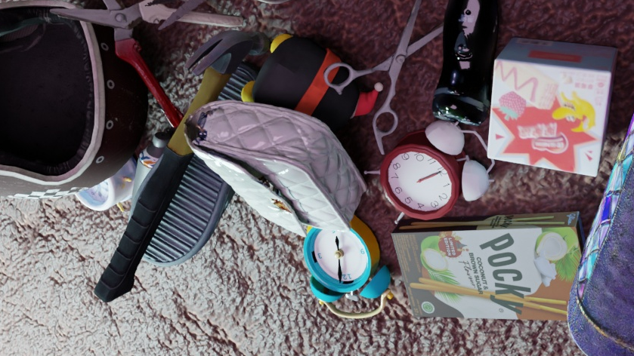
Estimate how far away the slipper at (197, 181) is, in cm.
80.9
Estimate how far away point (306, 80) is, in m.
0.654
